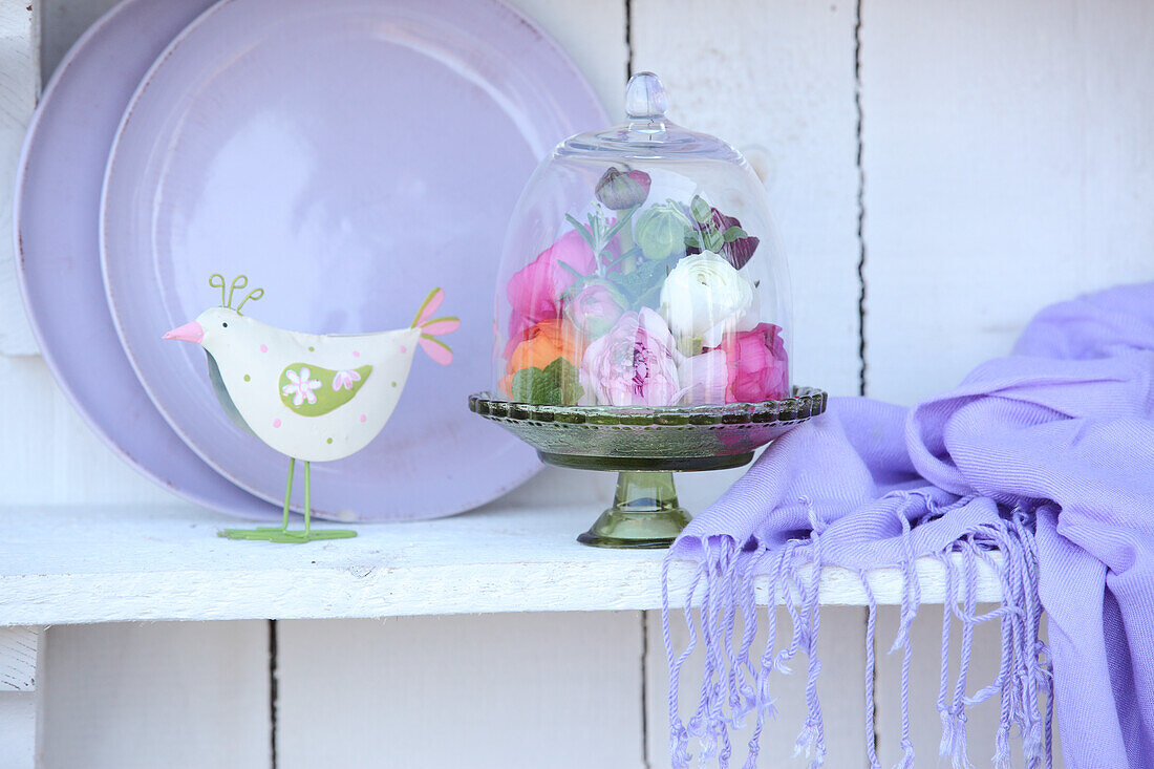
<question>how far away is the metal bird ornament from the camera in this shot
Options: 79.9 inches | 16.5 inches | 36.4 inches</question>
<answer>36.4 inches</answer>
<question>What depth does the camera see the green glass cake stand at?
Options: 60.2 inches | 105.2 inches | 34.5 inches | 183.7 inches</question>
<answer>34.5 inches</answer>
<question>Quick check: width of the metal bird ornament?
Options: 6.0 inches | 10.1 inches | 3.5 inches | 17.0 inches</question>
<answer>6.0 inches</answer>
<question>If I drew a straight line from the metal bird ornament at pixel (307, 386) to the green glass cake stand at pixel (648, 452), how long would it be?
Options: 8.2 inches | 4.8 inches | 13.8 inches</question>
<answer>8.2 inches</answer>
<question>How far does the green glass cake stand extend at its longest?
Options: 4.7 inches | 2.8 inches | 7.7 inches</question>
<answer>7.7 inches</answer>
